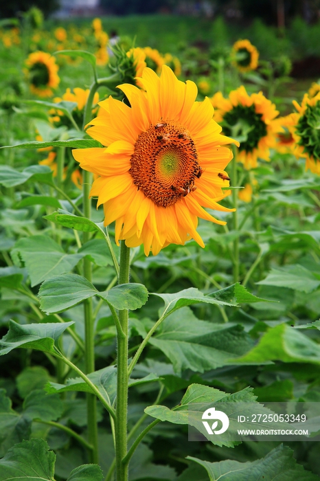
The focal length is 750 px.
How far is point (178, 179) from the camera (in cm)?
80.5
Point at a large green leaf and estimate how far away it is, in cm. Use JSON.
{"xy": [208, 400], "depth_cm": 78.7}
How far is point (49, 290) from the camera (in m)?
0.76
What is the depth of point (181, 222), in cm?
81.3
